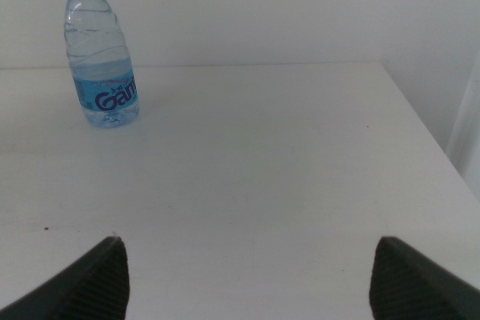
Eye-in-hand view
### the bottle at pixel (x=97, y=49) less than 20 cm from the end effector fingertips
No.

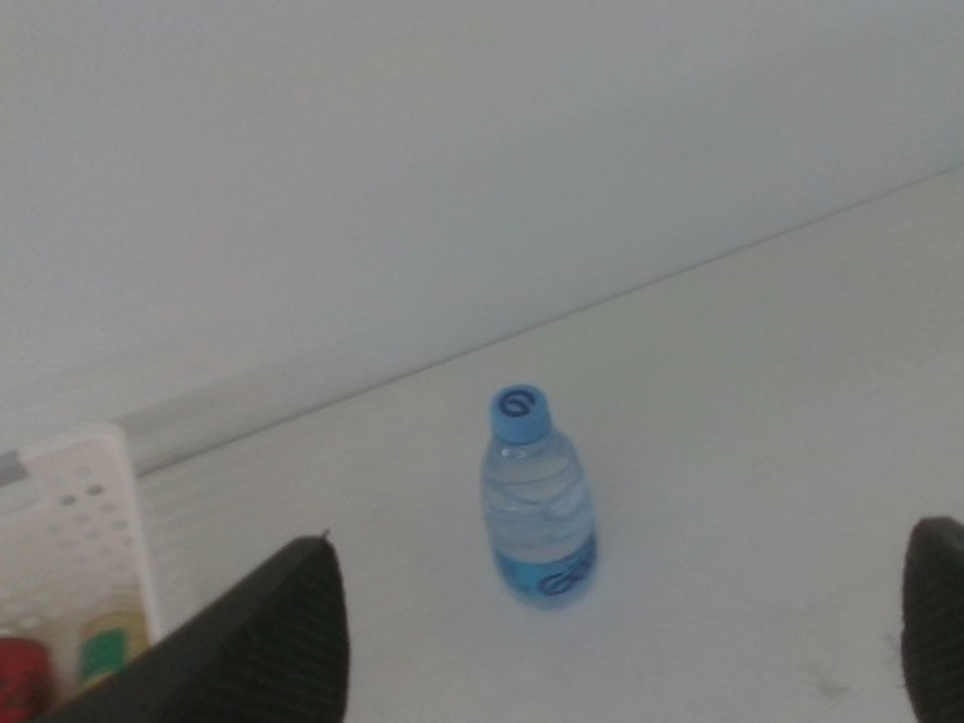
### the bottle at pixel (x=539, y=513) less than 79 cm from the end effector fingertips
Yes.

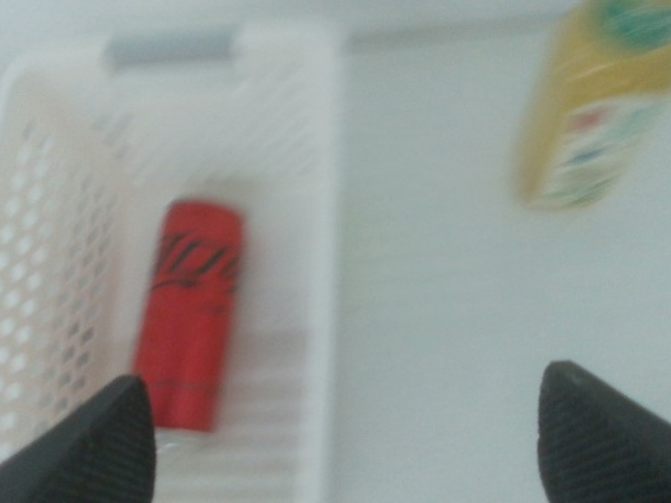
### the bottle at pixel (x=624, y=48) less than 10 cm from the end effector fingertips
No.

